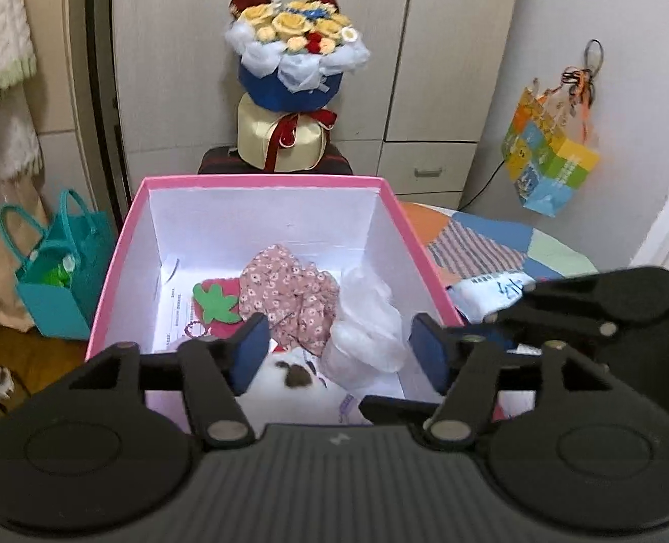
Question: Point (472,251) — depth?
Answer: Maybe 46.2 cm.

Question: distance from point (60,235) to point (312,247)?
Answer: Roughly 85.7 cm.

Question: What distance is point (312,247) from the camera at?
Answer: About 35.8 cm.

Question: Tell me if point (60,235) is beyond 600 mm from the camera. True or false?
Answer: true

